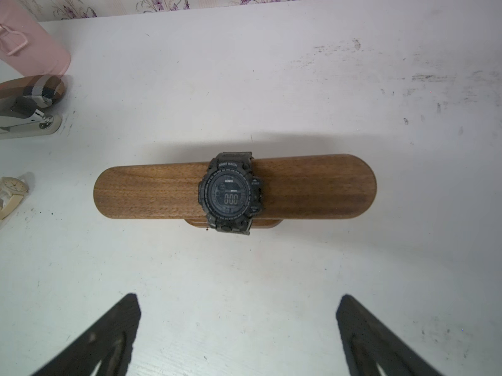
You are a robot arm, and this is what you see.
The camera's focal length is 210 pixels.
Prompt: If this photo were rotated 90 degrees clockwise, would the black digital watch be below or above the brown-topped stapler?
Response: Below

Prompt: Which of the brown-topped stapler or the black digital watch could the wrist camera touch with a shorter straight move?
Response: The black digital watch

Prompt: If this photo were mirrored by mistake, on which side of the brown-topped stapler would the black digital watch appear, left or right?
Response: Left

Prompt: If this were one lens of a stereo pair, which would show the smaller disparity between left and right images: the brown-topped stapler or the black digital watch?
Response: The brown-topped stapler

